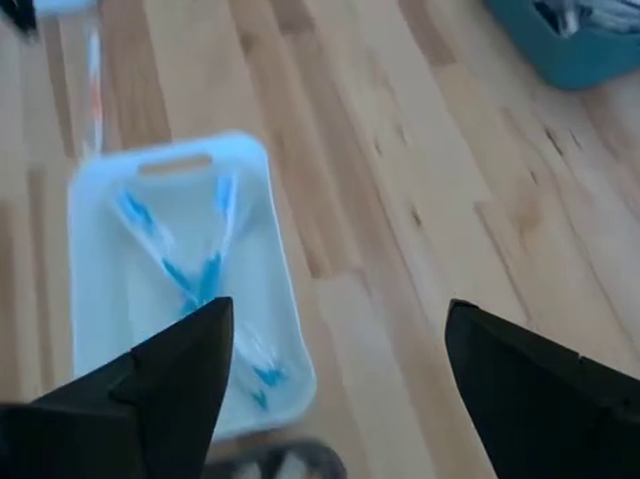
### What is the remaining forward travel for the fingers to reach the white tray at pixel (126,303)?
20.9 cm

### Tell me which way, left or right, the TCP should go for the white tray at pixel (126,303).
left

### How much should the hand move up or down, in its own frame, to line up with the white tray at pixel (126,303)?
10.9 cm down

